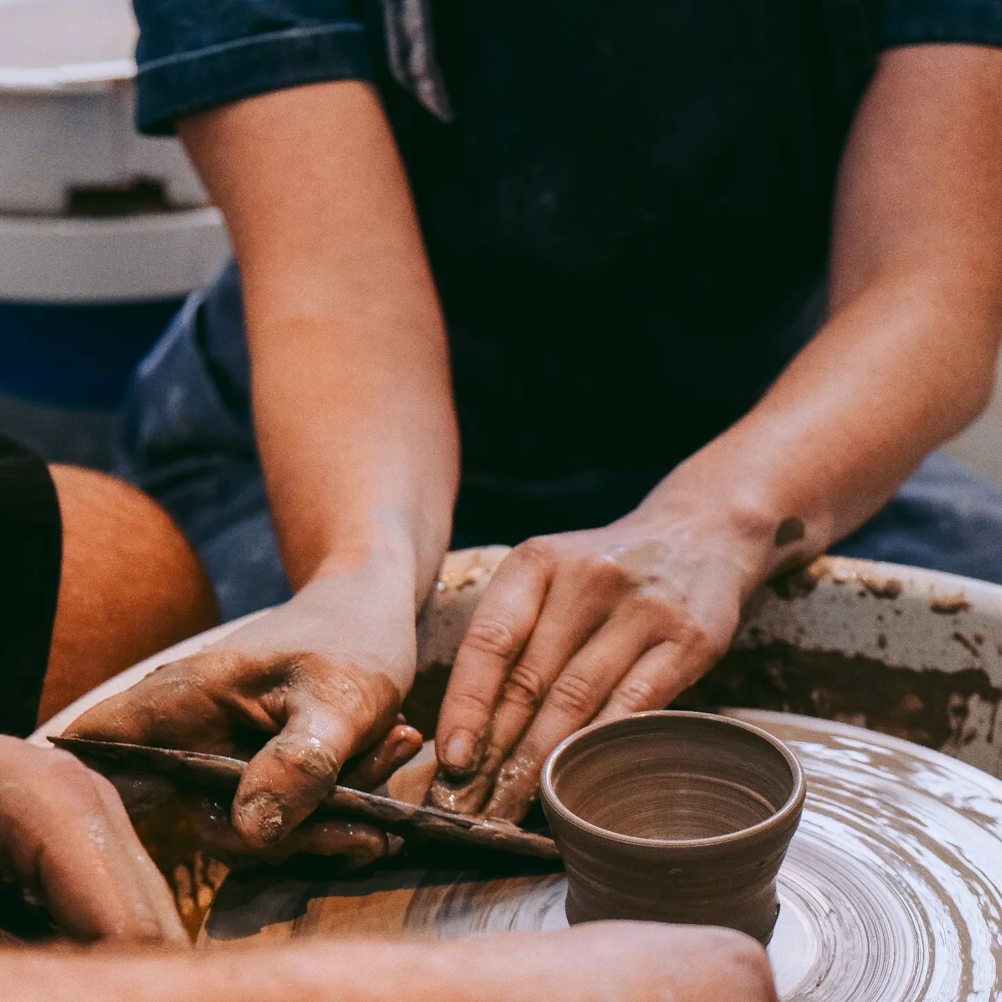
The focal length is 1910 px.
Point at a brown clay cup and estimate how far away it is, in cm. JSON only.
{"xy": [673, 819], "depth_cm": 72.3}
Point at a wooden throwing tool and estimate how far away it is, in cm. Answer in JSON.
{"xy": [334, 801], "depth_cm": 69.3}
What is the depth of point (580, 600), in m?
0.766
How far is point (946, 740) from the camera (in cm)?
83.1
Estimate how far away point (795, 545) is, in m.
0.836
